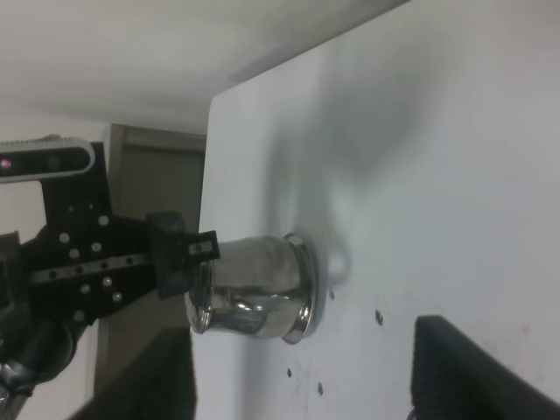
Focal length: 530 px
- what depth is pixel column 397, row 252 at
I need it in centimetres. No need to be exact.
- 36 cm
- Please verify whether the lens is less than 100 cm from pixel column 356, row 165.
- yes
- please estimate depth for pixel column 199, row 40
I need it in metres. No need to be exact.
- 0.61 m
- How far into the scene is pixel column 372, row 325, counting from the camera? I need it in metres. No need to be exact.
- 0.39 m
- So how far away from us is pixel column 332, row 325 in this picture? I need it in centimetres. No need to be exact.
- 45 cm
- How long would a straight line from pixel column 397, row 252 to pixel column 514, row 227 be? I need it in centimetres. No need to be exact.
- 10 cm
